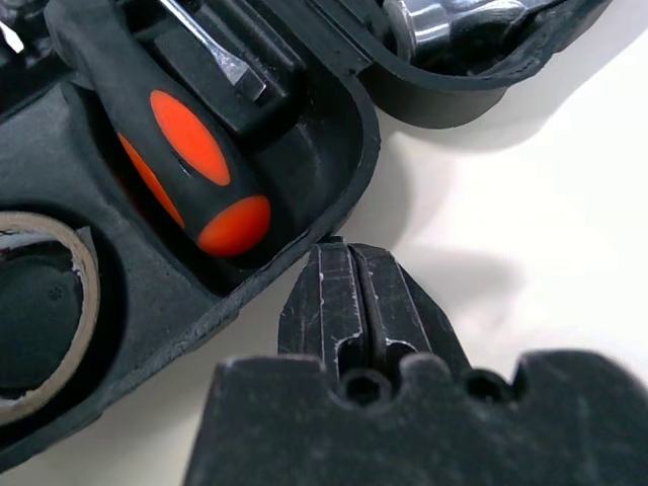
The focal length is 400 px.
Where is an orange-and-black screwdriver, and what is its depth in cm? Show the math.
Position in the image: (185, 157)
Edges: (123, 144), (190, 95)
Apparent size = sqrt((190 - 123)^2 + (144 - 95)^2) = 83 px
True size ≈ 2.4 cm
Depth = focal length * true size / apparent size = 400 * 2.4 / 83 = 11.6 cm
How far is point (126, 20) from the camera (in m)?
0.125
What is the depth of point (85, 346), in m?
0.106
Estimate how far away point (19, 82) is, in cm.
13.8
